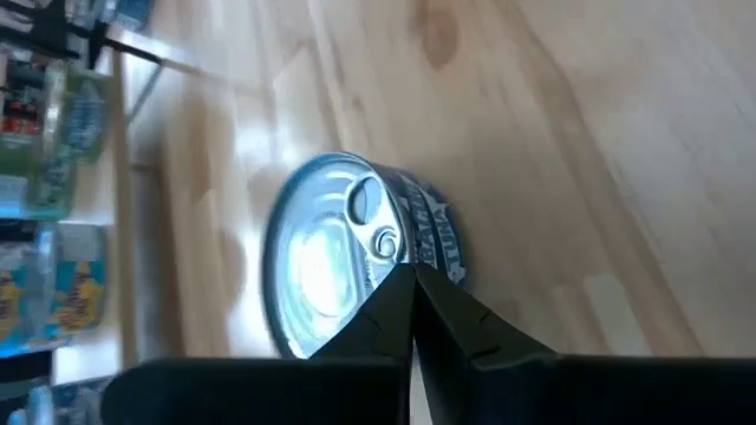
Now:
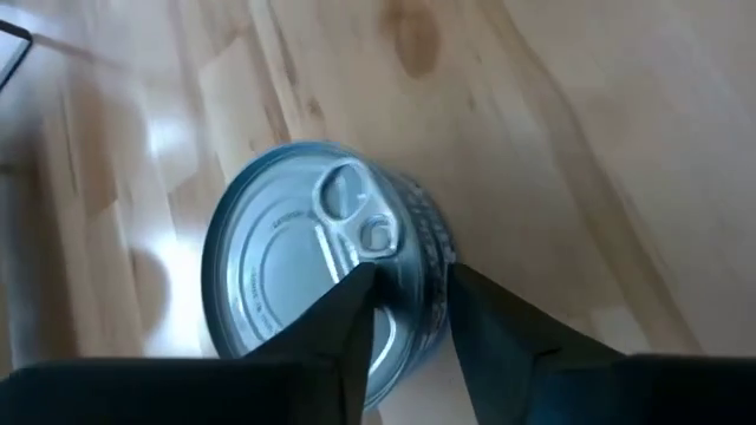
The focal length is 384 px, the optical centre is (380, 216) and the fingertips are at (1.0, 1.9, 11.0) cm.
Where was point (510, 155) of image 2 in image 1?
[517, 139]
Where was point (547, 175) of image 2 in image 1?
[549, 156]
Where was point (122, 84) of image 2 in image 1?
[219, 94]
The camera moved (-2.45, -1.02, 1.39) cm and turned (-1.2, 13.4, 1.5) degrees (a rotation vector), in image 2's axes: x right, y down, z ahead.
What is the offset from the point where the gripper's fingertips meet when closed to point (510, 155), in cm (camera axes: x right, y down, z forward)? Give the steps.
Match in image 1: (517, 139)
Lens distortion: small
With the camera's turn undone = (517, 139) rotated by (1.2, -13.4, -1.5) degrees = (420, 133)
Disparity in x = 420 - 510 = -90 px
Pixels from centre = 420 - 380 = 40 px
Depth = (focal length · move right - pixels from centre · move ahead) / disparity = (384 · (-2.45) - 40 · 1.39) / (-90) = (-940.8 - 55.6) / (-90) = -996.4 / (-90) = 11.1 cm
Right of the camera = (x - centre x) · depth / focal length = (510 - 380) · 11.1 / 384 = 3.8 cm
Down from the camera = (y - centre y) · depth / focal length = (155 - 216) · 11.1 / 384 = -1.8 cm
From the fingertips = (right, down, depth) - fingertips = (3.8, -1.8, 11.1) - (1.0, 1.9, 11.0) = (2.8, -3.7, 0.1) cm
Between the fingers? no
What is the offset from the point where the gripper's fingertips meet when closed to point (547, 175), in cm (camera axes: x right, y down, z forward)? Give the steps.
Match in image 1: (549, 156)
Lens distortion: small
With the camera's turn undone = (549, 156) rotated by (1.2, -13.4, -1.5) degrees = (449, 149)
Disparity in x = 449 - 547 = -98 px
Pixels from centre = 449 - 380 = 69 px
Depth = (focal length · move right - pixels from centre · move ahead) / disparity = (384 · (-2.45) - 69 · 1.39) / (-98) = (-940.8 - 95.91) / (-98) = -1036.71 / (-98) = 10.6 cm
Right of the camera = (x - centre x) · depth / focal length = (547 - 380) · 10.6 / 384 = 4.6 cm
Down from the camera = (y - centre y) · depth / focal length = (175 - 216) · 10.6 / 384 = -1.1 cm
From the fingertips = (right, down, depth) - fingertips = (4.6, -1.1, 10.6) - (1.0, 1.9, 11.0) = (3.6, -3.0, -0.4) cm
Between the fingers? no
